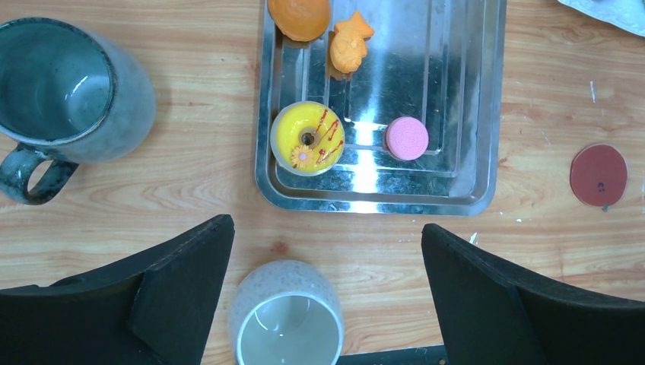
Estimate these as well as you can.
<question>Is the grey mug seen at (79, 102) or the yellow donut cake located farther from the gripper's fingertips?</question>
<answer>The grey mug</answer>
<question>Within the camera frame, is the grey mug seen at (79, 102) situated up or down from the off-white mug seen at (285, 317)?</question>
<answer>Up</answer>
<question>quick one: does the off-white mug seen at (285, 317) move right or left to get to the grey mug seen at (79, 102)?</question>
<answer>Left</answer>
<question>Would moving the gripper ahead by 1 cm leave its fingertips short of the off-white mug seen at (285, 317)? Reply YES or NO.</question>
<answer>YES</answer>
